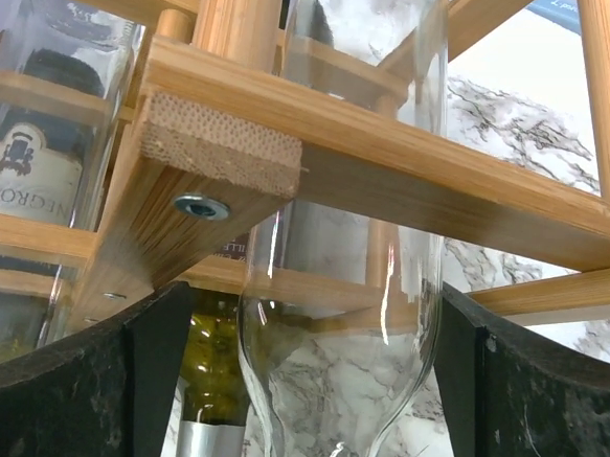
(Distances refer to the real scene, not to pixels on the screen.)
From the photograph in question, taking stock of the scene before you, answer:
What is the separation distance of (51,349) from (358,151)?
7.5cm

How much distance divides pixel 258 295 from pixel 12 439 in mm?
62

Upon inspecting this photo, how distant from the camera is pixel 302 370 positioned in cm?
11.6

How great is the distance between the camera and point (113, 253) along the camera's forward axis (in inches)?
3.82

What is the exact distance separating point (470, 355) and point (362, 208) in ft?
0.151

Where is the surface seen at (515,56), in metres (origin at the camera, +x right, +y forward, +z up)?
(0.146, 0.307, 0.119)

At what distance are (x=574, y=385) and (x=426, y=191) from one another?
1.38 inches

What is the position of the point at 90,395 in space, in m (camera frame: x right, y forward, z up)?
(-0.041, 0.087, -0.032)

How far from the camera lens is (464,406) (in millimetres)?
106

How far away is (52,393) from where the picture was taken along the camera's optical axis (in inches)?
2.98

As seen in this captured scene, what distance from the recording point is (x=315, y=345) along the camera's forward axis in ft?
0.379

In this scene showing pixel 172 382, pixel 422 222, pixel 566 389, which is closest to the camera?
pixel 566 389

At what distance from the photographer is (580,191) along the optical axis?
8.6 cm

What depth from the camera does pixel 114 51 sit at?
0.782 ft

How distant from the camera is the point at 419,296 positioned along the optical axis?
12.2 cm

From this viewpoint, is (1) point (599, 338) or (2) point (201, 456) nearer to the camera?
(2) point (201, 456)

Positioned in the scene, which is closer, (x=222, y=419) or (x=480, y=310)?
(x=480, y=310)

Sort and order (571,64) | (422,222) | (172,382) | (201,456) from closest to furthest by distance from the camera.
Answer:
(422,222) < (172,382) < (201,456) < (571,64)

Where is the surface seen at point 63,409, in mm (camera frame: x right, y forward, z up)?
(-41, 78, -31)

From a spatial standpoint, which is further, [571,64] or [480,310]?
[571,64]

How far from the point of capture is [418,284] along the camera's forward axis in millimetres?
122
